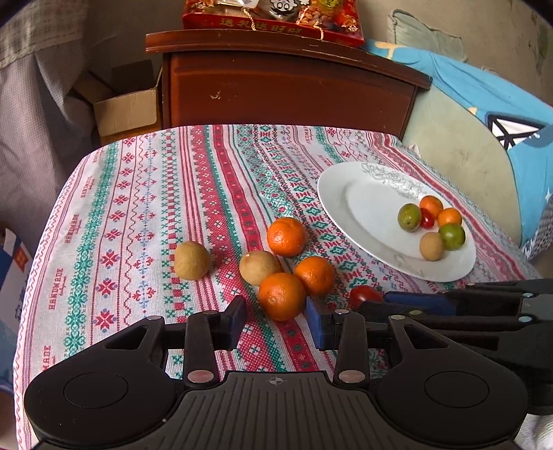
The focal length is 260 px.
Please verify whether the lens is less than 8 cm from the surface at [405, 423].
yes
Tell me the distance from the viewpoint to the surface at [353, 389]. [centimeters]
5.6 cm
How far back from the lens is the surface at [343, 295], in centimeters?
19.1 cm
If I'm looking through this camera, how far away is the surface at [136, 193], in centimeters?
24.7 cm
